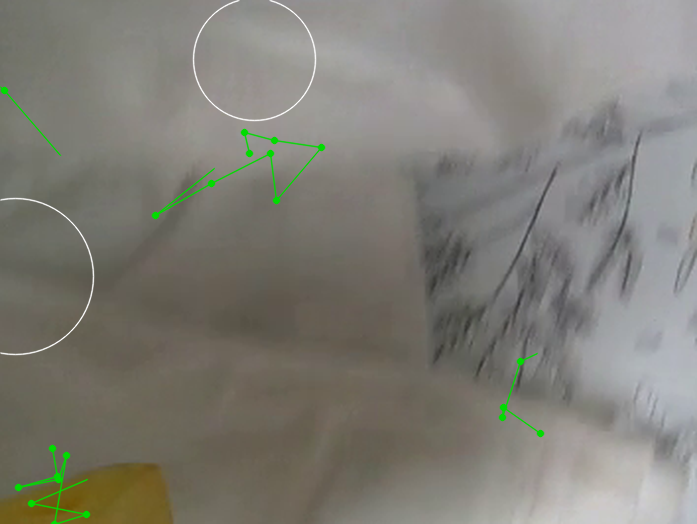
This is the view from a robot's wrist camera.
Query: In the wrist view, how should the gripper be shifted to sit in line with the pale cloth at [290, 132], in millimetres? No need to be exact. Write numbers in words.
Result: left by thirty-three millimetres and up by fifteen millimetres
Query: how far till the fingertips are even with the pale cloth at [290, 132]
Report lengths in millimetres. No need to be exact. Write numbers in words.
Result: eighty-six millimetres
